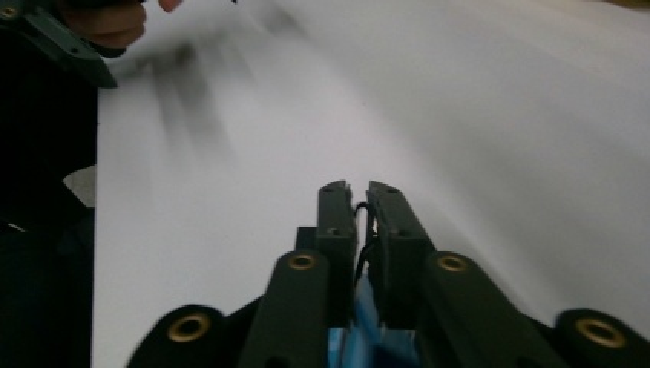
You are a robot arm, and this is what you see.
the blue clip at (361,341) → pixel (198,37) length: 0.301 m
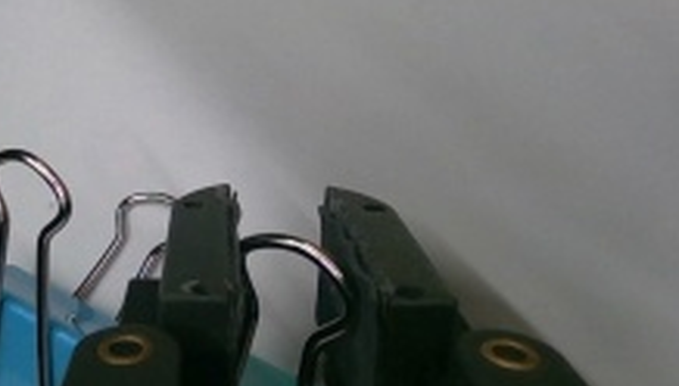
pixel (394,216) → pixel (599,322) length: 0.046 m
